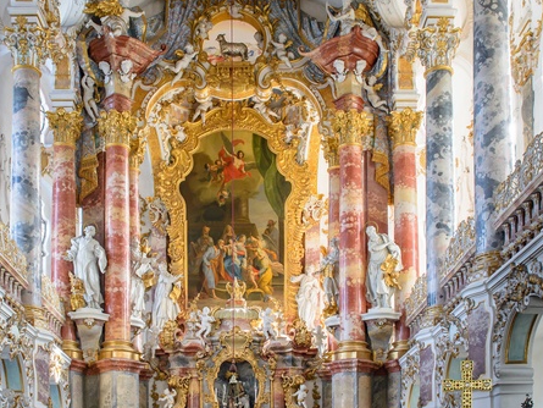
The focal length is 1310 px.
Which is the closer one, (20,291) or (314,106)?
(20,291)

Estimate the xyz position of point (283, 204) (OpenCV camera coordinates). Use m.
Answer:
(0.30, 0.01, 32.57)

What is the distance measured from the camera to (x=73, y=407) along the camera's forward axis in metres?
26.8

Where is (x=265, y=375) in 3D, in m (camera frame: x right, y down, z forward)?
(-0.14, 3.92, 29.99)

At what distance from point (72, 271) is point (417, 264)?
7.37 meters

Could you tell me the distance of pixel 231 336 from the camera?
98.0 ft

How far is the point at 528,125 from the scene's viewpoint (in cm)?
2352

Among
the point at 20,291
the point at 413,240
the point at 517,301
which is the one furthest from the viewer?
the point at 413,240

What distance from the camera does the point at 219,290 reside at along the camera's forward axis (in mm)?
31977

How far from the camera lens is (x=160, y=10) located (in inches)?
1238

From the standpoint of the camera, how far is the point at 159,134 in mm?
32284

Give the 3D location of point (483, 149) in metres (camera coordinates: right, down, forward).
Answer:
(2.94, -0.75, 18.19)

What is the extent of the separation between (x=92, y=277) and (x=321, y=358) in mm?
5906

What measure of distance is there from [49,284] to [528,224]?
11.9m

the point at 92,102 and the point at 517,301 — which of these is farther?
the point at 92,102

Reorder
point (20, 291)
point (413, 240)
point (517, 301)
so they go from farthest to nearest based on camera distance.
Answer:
point (413, 240)
point (20, 291)
point (517, 301)

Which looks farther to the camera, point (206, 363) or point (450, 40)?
point (206, 363)

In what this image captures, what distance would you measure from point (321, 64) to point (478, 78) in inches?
474

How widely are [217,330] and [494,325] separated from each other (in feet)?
46.5

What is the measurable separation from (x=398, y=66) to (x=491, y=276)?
12420 millimetres

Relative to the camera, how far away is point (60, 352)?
2528 cm

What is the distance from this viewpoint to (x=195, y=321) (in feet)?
101

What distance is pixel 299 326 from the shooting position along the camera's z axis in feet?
101
